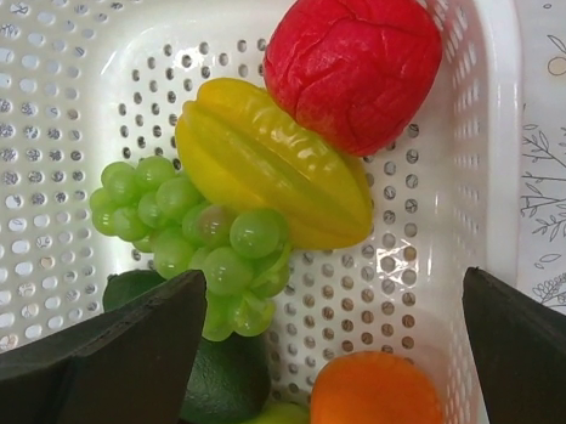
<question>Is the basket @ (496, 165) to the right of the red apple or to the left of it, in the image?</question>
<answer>right</answer>
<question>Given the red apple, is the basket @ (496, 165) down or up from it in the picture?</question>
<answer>down</answer>
